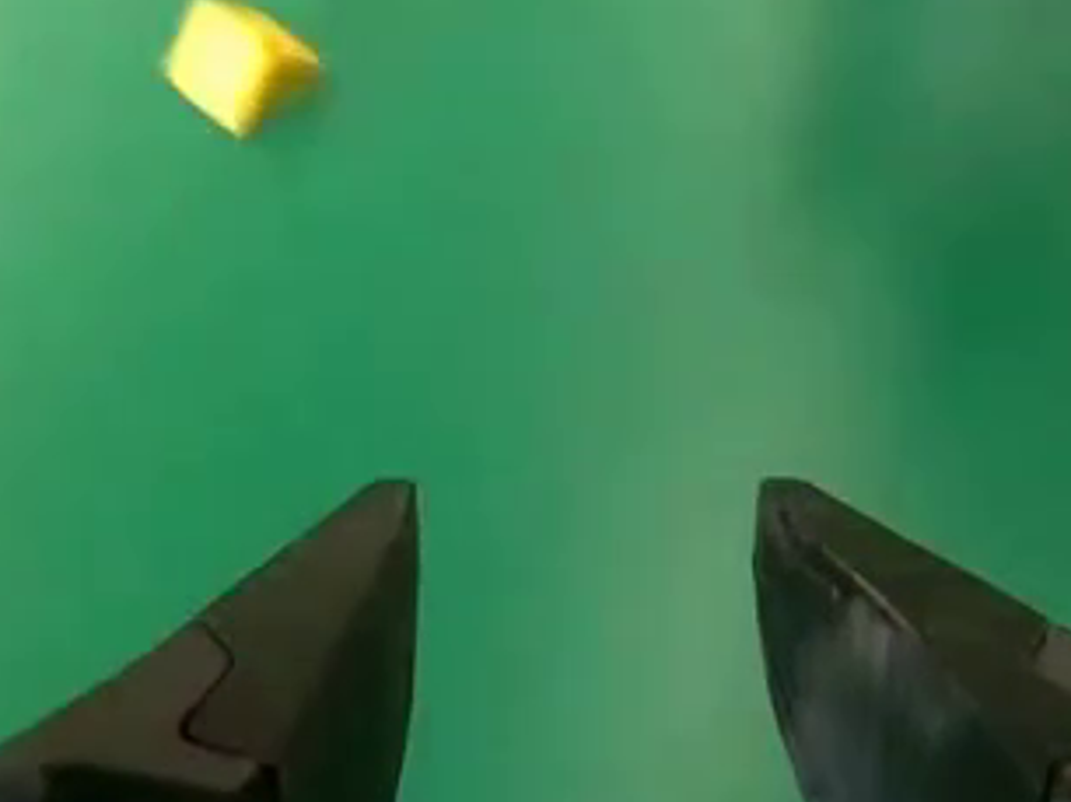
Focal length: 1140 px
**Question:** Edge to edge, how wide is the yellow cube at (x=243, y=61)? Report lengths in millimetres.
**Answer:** 46 millimetres

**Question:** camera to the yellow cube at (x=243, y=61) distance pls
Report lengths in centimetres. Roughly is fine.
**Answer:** 36 centimetres

